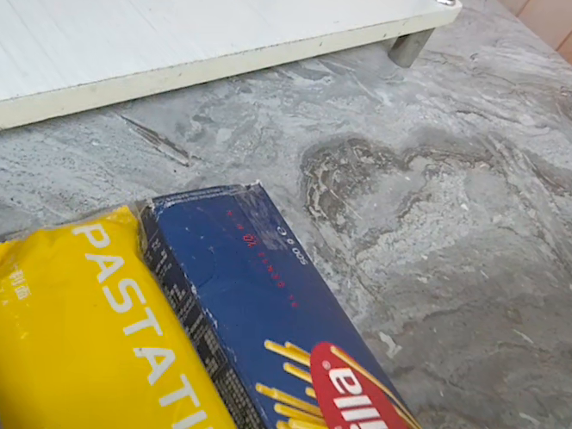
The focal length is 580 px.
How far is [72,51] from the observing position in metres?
0.26

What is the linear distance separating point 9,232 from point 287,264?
0.13 m

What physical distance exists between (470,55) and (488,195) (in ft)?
0.72

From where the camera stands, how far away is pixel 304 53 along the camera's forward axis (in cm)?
37.5

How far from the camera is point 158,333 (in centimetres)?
23.2

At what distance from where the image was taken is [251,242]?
0.892 feet

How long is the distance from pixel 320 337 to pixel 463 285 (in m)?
0.16

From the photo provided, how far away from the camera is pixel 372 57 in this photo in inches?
21.19

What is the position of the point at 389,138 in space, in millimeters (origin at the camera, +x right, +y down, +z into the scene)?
(77, -56, 460)

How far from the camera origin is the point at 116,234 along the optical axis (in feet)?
0.84

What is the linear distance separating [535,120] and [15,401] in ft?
1.76

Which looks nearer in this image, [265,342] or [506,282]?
[265,342]

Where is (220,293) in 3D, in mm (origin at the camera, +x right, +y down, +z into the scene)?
(-30, 31, 251)

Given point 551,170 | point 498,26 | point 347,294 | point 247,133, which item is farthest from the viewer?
point 498,26

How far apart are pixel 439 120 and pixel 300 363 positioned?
0.33 metres

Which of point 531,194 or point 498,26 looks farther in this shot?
point 498,26

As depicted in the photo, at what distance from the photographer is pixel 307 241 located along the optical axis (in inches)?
13.72

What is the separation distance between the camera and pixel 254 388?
9.23 inches

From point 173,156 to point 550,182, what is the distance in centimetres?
34.1

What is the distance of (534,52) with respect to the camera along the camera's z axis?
0.71m

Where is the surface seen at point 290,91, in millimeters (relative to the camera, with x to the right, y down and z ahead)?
(1, -88, 444)

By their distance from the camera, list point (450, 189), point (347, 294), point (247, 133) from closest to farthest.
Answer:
point (347, 294), point (247, 133), point (450, 189)

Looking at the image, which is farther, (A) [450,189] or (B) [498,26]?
(B) [498,26]
